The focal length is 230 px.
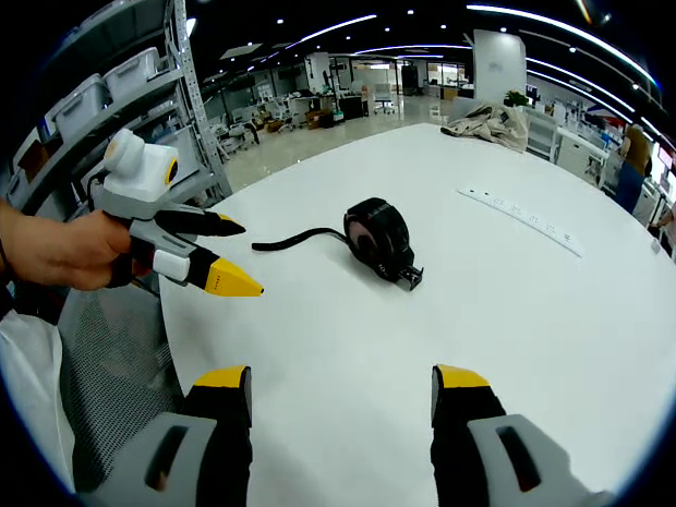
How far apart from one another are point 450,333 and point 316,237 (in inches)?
9.67

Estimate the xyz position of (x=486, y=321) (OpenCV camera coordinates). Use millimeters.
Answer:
(170, 77, 217)

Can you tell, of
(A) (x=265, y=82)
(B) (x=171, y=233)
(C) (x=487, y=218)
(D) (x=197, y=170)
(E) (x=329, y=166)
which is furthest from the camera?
(A) (x=265, y=82)

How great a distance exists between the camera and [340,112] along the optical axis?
4341 mm

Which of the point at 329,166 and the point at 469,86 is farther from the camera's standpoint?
the point at 469,86

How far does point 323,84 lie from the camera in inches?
178.56

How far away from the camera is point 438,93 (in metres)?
4.78

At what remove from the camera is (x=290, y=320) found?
261mm

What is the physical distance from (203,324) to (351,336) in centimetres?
20.5

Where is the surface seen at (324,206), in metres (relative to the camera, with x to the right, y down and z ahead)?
(-0.026, -0.090, 0.438)

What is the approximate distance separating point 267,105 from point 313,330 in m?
5.91

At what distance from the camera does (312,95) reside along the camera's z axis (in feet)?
14.39

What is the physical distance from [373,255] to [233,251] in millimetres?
249

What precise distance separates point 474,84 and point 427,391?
20.489ft

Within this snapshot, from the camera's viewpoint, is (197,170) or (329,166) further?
(197,170)

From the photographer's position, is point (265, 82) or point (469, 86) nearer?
point (469, 86)

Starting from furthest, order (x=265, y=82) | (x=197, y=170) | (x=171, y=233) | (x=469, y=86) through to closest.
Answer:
1. (x=265, y=82)
2. (x=469, y=86)
3. (x=197, y=170)
4. (x=171, y=233)

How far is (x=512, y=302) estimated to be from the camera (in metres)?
0.22

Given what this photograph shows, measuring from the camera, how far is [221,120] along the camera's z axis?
4.36 m

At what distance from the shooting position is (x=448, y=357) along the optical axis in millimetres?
198

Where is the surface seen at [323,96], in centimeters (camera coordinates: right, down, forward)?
(-34.4, -348.2, 426.2)

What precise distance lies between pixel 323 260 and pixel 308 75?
20.733 feet

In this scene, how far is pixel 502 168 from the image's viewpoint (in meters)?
0.51
